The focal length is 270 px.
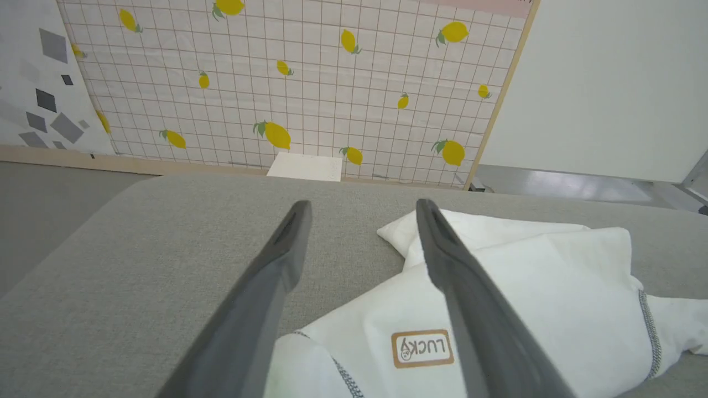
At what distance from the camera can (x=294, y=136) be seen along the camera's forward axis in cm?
89.8

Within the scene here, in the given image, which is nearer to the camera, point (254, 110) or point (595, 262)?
point (595, 262)

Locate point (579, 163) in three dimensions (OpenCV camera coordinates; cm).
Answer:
(97.0, -10.7, 113.1)

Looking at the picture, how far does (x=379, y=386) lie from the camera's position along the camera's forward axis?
0.564 feet

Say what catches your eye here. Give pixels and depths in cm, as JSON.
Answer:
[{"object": "lemon-patterned grid panel", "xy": [287, 83], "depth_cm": 80.0}, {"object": "garment", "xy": [525, 292], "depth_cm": 22.8}]

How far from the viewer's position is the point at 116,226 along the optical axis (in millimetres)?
315

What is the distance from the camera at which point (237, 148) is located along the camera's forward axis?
924mm

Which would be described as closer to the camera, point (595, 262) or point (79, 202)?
point (595, 262)

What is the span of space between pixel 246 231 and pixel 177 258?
0.072m

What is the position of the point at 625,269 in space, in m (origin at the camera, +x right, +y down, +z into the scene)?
(0.275, 0.082, 0.260)

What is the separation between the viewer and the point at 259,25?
0.713m

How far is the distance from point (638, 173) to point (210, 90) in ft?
5.780

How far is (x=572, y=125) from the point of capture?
1.032m

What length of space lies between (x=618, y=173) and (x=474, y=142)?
821mm

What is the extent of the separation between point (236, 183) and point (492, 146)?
3.341ft

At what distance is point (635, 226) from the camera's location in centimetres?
39.7

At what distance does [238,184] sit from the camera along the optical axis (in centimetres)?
39.9

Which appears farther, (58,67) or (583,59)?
(583,59)
